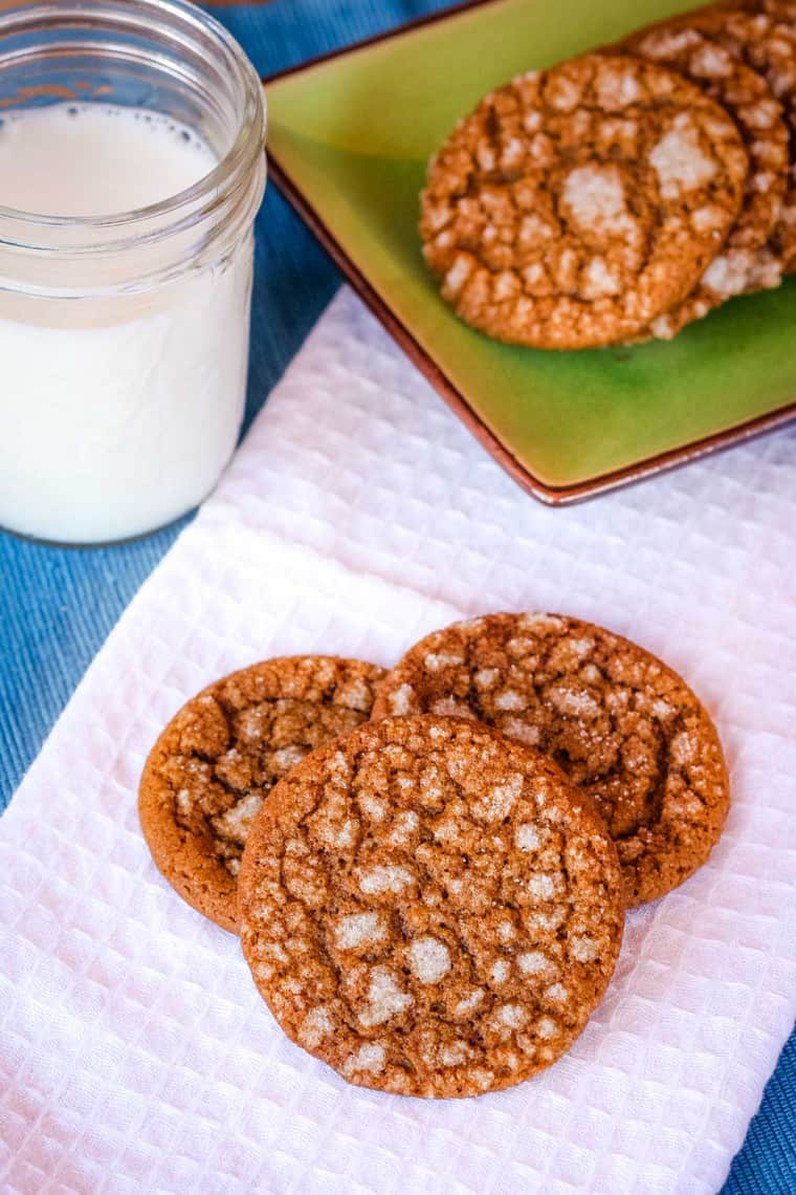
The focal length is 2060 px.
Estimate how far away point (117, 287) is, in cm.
36.8
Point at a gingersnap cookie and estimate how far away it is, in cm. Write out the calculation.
Pixel: (429, 907)
Edge pixels: (268, 800), (588, 1015)
Size in the image = √((588 - 268)² + (1015 - 800)²) = 386 px
True size ≈ 6.9 cm
Depth = focal length · true size / size in the image = 2060 · 6.9 / 386 = 36.8 cm
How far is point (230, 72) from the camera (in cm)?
39.2
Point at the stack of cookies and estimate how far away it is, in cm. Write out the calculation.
Pixel: (436, 839)
Edge pixels: (178, 892), (727, 782)
Size in the image = √((727 - 178)² + (892 - 782)²) = 560 px
True size ≈ 10.2 cm
Depth = focal length · true size / size in the image = 2060 · 10.2 / 560 = 37.5 cm
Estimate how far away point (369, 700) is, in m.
0.404
